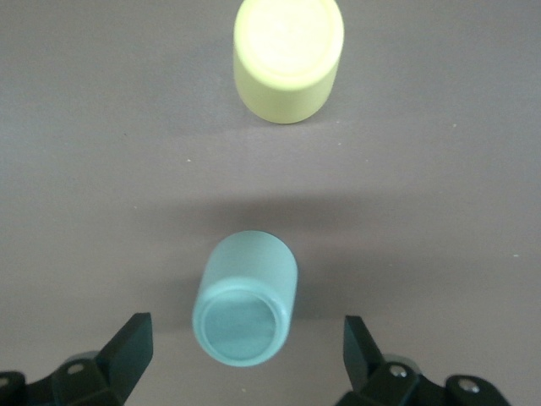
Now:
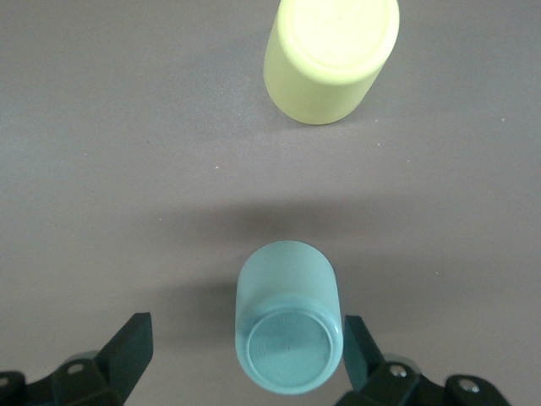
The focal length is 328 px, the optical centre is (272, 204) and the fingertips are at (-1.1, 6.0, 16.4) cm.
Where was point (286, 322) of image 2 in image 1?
[238, 302]
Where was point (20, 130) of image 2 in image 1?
[5, 119]
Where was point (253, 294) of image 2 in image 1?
[212, 278]
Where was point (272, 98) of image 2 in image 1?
[241, 98]
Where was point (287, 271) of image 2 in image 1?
[246, 258]
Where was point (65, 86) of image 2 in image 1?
[48, 79]
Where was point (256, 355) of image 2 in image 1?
[211, 332]
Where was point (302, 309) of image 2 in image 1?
[252, 292]
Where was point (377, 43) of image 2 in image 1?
[323, 54]
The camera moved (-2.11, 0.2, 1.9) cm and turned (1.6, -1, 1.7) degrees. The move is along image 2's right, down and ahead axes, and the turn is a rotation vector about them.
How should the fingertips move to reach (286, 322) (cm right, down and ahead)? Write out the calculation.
Same point in image 1: (238, 302)
Lens distortion: small
Without the rotation = (238, 302) rotated by (-1.6, 1, -1.7) degrees = (247, 313)
Shift in x = 247 - 286 = -39 px
Pixels from centre = 247 - 272 = -25 px
Depth = (focal length * move right - pixels from centre * move ahead) / shift = (328 * (-2.11) - (-25) * 1.9) / (-39) = (-692.08 - (-47.5)) / (-39) = -644.58 / (-39) = 16.5 cm
Right of the camera = (x - centre x) * depth / focal length = (286 - 272) * 16.5 / 328 = 0.7 cm
Down from the camera = (y - centre y) * depth / focal length = (322 - 204) * 16.5 / 328 = 5.9 cm
From the fingertips = (right, down, depth) - fingertips = (0.7, 5.9, 16.5) - (-1.1, 6.0, 16.4) = (1.8, -0.1, 0.1) cm
Between the fingers? yes
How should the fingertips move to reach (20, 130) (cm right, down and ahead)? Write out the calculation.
Same point in image 1: (5, 119)
Lens distortion: small
Without the rotation = (5, 119) rotated by (-1.6, 1, -1.7) degrees = (14, 137)
Shift in y = 137 - 130 = 7 px, too small to triangulate
Estimated depth ≈ 23.8 cm
Right of the camera ≈ -18.5 cm
Down from the camera ≈ -5.4 cm
From the fingertips = (right, down, depth) - fingertips = (-18.5, -5.4, 23.8) - (-1.1, 6.0, 16.4) = (-17.4, -11.4, 7.4) cm
Between the fingers? no
